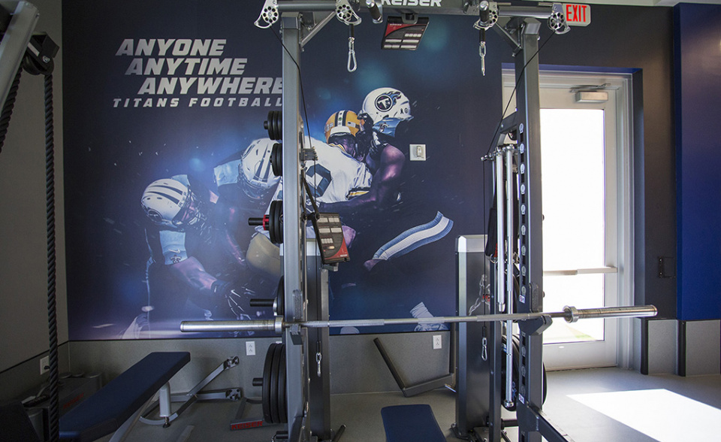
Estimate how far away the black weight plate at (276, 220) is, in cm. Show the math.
Opposite edges: (276, 200), (276, 244)
Actual size ~ 20.9 cm
Size in the image = 244 - 200 = 44 px
Focal length ~ 340 px
Distance from the camera = focal length * actual size / size in the image = 340 * 20.9 / 44 = 161.5 cm
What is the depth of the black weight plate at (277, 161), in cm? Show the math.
Opposite edges: (276, 142), (276, 176)
Actual size ~ 15.7 cm
Size in the image = 176 - 142 = 34 px
Distance from the camera = focal length * actual size / size in the image = 340 * 15.7 / 34 = 157.0 cm
